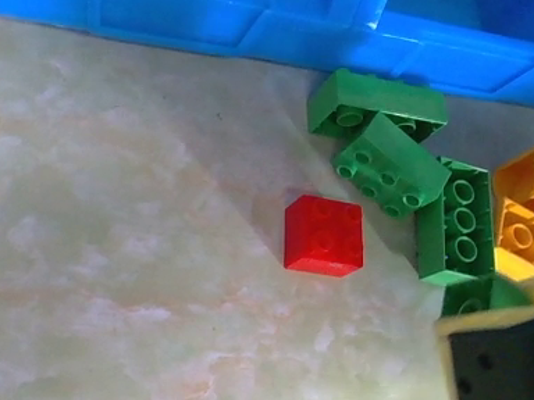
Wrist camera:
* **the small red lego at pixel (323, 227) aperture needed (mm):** 35
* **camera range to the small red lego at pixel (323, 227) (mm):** 249
